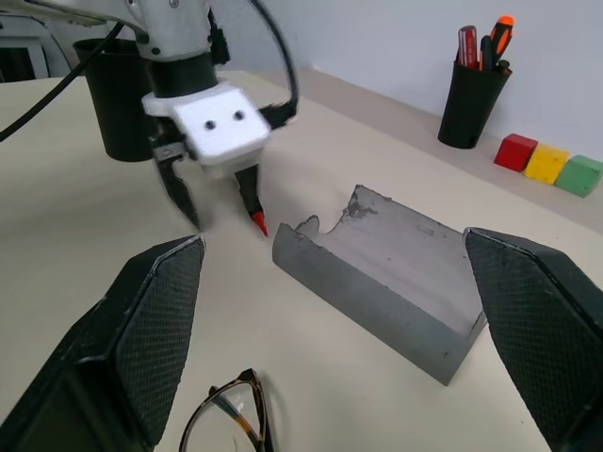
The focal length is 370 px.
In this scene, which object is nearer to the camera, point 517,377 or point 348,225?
point 517,377

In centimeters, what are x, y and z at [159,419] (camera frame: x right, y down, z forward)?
(-2.6, 3.7, 7.0)

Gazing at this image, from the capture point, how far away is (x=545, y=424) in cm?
6.9

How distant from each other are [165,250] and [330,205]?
1.043 feet

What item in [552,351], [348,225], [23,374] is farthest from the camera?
[348,225]

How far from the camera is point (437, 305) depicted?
0.288m

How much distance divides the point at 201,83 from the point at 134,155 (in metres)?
0.195

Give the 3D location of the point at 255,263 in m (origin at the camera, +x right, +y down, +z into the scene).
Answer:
(-0.034, 0.032, 0.303)

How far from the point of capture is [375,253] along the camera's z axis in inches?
13.14

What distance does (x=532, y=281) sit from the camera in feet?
0.237

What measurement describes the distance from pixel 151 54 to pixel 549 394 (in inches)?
10.35

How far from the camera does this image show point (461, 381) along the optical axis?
23.4 centimetres

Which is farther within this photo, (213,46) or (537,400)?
(213,46)

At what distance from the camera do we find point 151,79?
10.24 inches

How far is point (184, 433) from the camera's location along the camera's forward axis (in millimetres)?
188

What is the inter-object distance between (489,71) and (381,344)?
0.455 metres

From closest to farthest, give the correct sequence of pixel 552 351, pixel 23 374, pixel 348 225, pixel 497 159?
pixel 552 351 → pixel 23 374 → pixel 348 225 → pixel 497 159

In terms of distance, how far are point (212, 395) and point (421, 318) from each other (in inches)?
5.20

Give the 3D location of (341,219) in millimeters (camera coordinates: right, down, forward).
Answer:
(42, -4, 359)

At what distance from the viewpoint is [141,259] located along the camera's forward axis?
77 millimetres

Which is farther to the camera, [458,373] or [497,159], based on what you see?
[497,159]

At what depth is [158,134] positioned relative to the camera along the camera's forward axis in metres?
0.272

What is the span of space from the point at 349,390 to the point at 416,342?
0.053 meters
